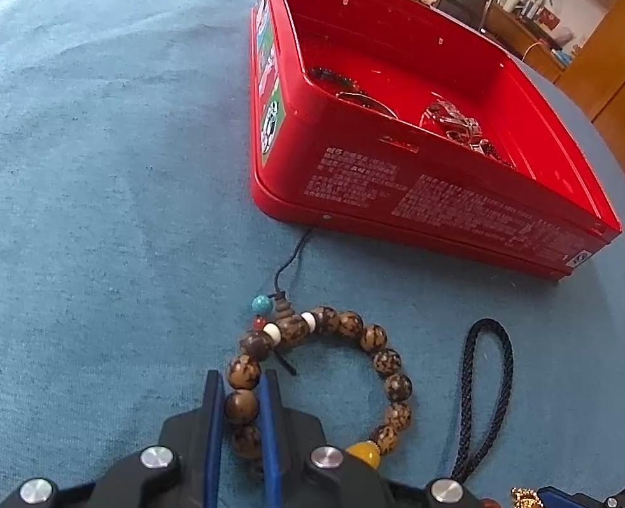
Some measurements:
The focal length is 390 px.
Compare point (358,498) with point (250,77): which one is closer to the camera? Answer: point (358,498)
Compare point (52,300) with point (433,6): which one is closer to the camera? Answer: point (52,300)
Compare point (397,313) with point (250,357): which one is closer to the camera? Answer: point (250,357)
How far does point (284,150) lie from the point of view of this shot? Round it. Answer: about 15 centimeters
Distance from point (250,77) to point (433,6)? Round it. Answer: about 253 centimeters
